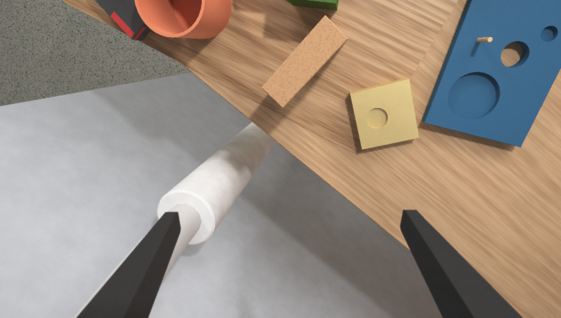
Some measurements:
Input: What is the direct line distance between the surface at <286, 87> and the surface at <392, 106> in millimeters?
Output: 147 mm
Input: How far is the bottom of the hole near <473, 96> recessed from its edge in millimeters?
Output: 7 mm
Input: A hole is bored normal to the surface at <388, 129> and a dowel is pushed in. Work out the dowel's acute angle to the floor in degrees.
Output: 90 deg
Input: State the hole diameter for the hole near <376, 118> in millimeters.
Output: 25 mm
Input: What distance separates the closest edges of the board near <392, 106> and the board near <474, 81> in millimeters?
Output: 8 mm
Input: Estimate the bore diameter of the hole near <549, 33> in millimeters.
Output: 15 mm
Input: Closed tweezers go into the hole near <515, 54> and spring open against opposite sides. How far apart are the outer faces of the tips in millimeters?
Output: 27 mm
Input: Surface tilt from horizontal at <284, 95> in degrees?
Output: 0 deg
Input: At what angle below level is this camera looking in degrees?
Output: 69 deg
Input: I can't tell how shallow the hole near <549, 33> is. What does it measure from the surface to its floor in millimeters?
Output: 6 mm
